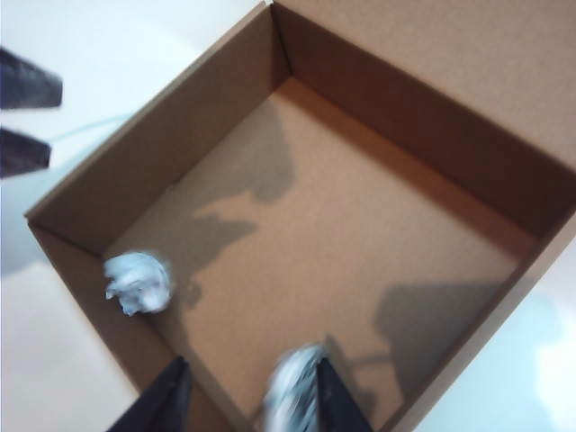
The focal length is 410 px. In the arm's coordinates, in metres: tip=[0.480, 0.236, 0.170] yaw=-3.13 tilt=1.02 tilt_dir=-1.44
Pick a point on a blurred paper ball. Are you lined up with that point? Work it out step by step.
Blurred paper ball: pixel (292, 389)
Where the gripper would land if lowered vertically: (316, 397)
Offset right in the image ≈ -0.010 m
Offset up in the image ≈ 0.003 m
Image right, in the arm's axes = (cos(yaw), sin(yaw)) = (cos(-3.13), sin(-3.13)) = (-1.000, -0.012)
Image up, in the arm's axes = (-sin(yaw), cos(yaw)) = (0.012, -1.000)
Move = offset right × image right + offset up × image up = -0.010 × (-1.000, -0.012) + 0.003 × (0.012, -1.000) = (0.010, -0.003) m
New position = tip + move = (0.480, 0.236) + (0.010, -0.003) = (0.490, 0.233) m
Length of the move = √(0.010² + (-0.003)²) = 0.010 m
Lined up (within 0.02 m)? 0.010 < 0.02, so yes
